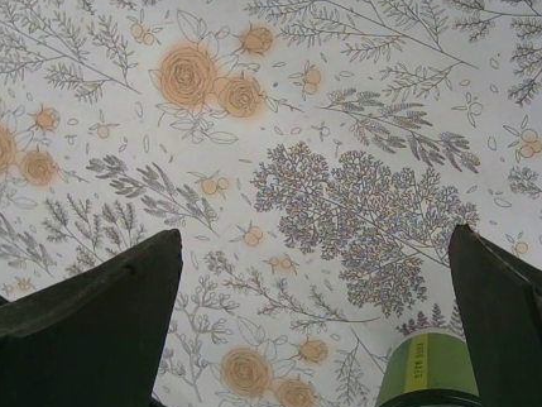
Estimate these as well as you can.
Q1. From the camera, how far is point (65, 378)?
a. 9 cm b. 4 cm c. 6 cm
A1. a

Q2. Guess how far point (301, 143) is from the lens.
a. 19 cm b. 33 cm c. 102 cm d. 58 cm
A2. b

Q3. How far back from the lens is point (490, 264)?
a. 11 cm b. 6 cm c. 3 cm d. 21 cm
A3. a

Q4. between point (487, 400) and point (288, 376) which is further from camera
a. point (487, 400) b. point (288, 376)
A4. b

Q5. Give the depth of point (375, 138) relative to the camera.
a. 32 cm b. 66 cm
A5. a

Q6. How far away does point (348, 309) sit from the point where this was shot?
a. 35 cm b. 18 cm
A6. a

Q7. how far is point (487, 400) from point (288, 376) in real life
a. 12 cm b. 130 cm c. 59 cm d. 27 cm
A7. d

